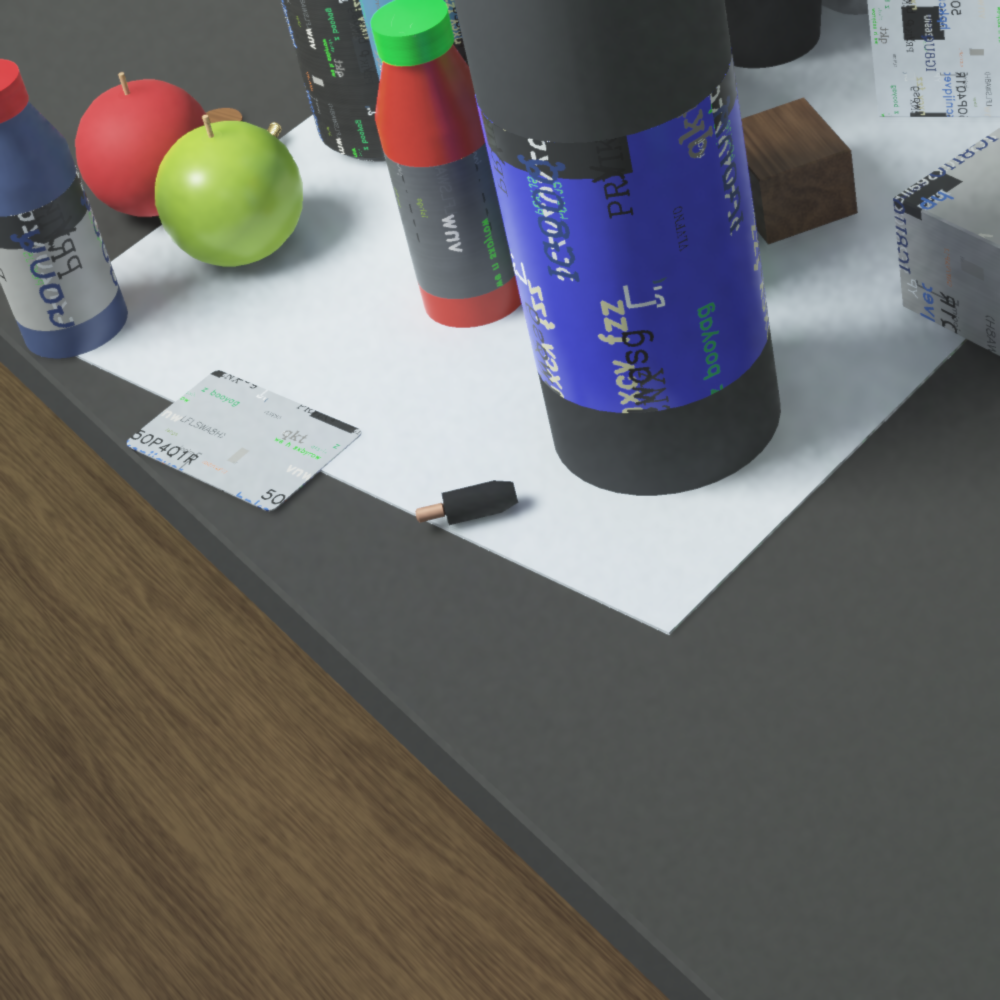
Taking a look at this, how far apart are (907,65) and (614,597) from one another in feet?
1.02

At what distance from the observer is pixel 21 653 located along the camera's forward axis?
184.7 centimetres

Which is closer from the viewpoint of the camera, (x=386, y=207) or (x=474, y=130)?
(x=474, y=130)

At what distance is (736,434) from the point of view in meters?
0.85

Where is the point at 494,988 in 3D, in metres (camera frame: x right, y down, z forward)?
(-0.004, 0.318, 1.513)

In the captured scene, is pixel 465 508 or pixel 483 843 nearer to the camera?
pixel 465 508

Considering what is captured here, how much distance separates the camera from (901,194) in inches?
34.55

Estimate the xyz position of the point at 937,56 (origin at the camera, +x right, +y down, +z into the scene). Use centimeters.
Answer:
(18.6, -18.8, 98.6)

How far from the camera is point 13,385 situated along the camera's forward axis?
83.72 inches

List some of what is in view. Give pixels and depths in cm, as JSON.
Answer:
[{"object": "card", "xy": [244, 439], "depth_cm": 92.6}, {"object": "bottle", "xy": [441, 168], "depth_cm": 90.5}]

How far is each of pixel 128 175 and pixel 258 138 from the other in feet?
0.23

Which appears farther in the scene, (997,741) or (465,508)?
(465,508)

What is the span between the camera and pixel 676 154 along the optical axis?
76.5 centimetres

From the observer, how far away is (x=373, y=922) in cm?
157.3

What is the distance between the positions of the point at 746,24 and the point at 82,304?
0.32 meters

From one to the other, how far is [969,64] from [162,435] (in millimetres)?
374

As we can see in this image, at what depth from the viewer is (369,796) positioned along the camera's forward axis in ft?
5.45

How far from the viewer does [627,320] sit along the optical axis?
803mm
